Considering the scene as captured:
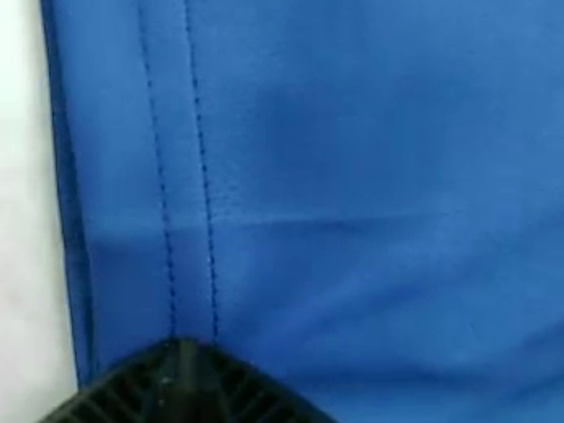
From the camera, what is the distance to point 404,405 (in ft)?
0.40

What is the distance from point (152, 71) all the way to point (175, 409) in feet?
0.17

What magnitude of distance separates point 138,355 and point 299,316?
1.06 inches

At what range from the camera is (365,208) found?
119 mm

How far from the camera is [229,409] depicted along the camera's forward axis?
0.10 metres

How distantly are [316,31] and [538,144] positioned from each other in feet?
0.13

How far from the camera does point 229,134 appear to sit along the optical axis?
117mm

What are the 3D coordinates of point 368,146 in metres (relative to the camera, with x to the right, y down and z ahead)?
(0.014, -0.010, 0.118)

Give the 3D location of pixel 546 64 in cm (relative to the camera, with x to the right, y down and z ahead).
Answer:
(4.0, -2.2, 11.8)

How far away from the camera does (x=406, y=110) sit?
0.388 ft

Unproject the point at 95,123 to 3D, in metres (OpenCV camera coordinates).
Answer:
(-0.030, -0.014, 0.116)

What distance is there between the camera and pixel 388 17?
117mm

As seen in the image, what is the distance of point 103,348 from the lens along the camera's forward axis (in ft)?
0.40

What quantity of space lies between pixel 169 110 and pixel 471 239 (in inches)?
2.05

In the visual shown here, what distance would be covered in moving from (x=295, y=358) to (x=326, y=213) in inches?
0.96

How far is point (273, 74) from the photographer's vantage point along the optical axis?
4.61 inches

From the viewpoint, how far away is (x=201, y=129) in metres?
0.12

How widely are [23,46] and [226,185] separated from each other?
0.132ft
